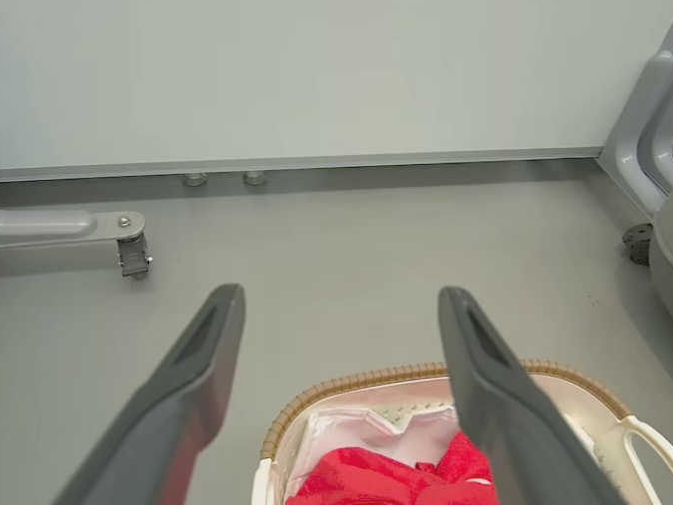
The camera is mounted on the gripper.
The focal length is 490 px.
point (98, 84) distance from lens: 0.58 meters.
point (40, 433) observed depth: 0.48 meters.
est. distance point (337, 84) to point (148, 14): 0.23 meters.
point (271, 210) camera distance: 0.74 meters.
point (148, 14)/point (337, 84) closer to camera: Point (148, 14).
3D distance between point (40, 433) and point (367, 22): 0.58 meters.
